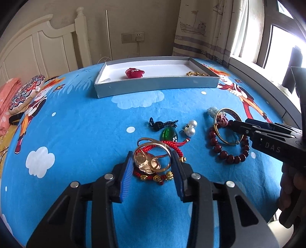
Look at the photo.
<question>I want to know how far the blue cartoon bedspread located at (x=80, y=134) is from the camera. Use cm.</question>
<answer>16.0 centimetres.</answer>
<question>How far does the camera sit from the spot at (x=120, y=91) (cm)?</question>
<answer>22.2 centimetres.</answer>
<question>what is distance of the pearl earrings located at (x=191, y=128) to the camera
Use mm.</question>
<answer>156 millimetres.</answer>
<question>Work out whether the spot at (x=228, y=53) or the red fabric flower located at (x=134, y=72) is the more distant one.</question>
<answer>The spot at (x=228, y=53).</answer>
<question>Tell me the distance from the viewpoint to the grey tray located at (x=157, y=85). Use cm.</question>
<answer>23.1 centimetres.</answer>
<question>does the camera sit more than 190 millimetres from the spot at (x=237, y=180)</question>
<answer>No.</answer>
